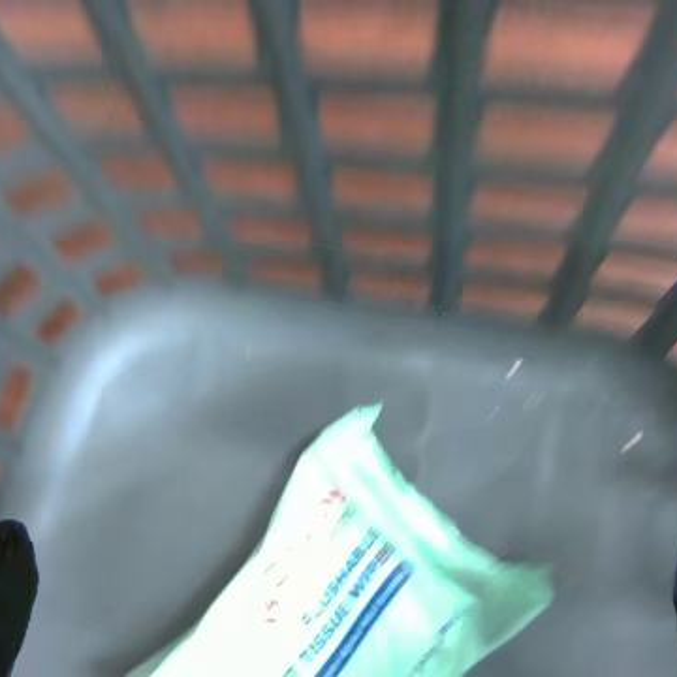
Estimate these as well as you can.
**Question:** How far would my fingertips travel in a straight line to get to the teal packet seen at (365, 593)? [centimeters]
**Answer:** 10.0

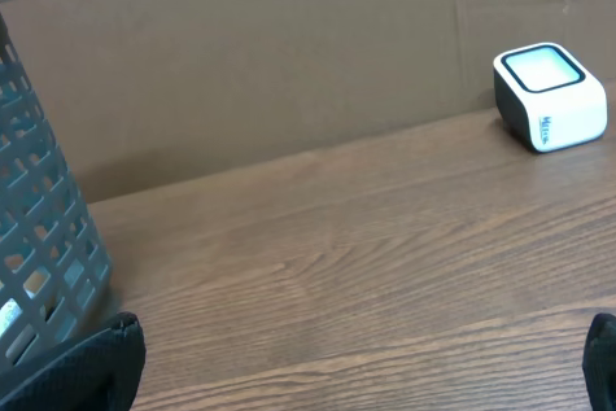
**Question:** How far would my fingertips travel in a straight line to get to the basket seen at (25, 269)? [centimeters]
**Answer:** 29.6

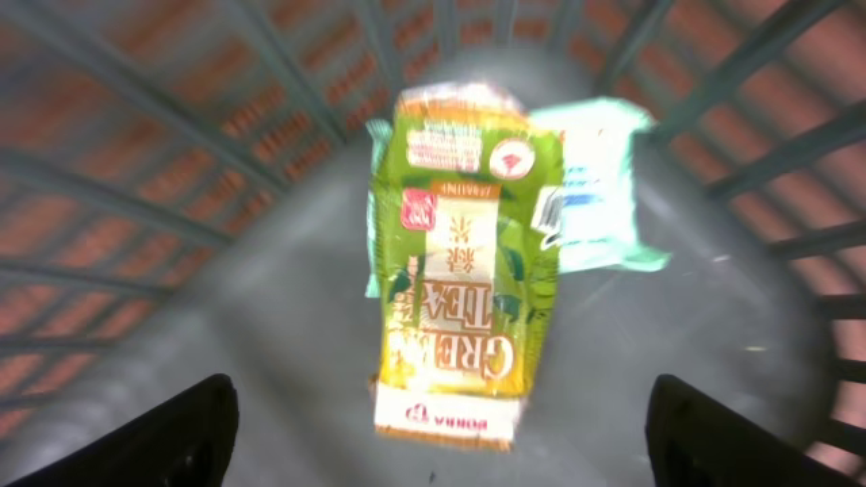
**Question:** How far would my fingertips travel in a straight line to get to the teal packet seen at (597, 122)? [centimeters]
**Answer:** 14.8

